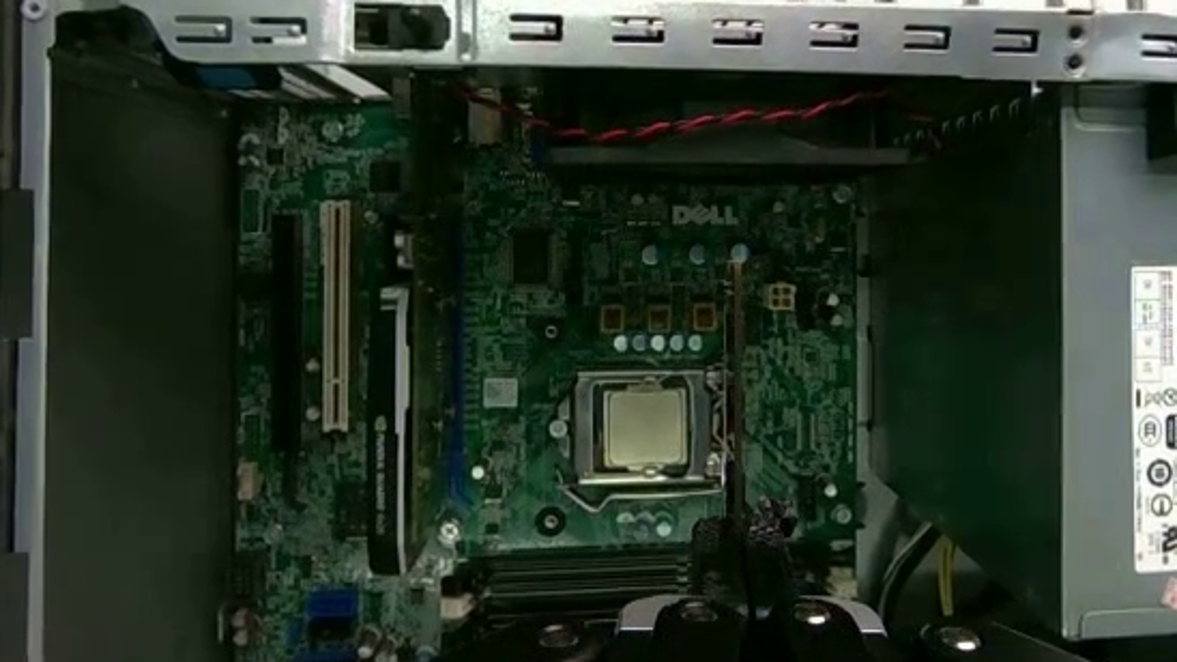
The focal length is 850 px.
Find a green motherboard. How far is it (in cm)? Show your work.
Location: (495, 353)
Edge pixels: (239, 405), (853, 405)
Size in the image = 853 - 239 = 614 px
Actual size ~ 24.2 cm
Depth = focal length * actual size / size in the image = 850 * 24.2 / 614 = 33.5 cm
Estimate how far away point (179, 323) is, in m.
0.280
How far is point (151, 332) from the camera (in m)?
0.258
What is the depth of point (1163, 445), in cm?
21.5
